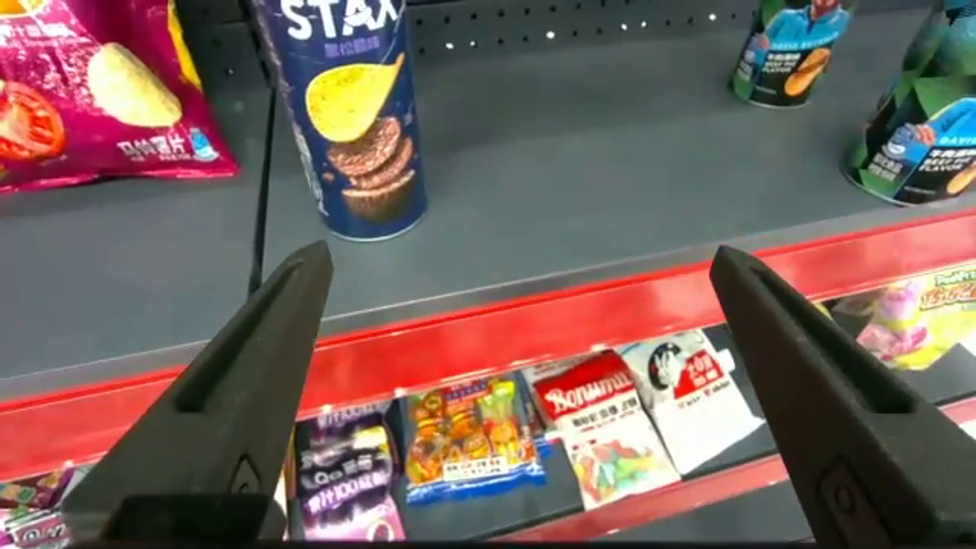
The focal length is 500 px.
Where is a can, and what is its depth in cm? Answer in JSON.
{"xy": [337, 38], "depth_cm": 22.0}
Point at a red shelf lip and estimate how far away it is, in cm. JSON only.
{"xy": [398, 359], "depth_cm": 26.4}
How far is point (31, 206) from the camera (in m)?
0.335
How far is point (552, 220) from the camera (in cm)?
31.2
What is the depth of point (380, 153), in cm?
26.6
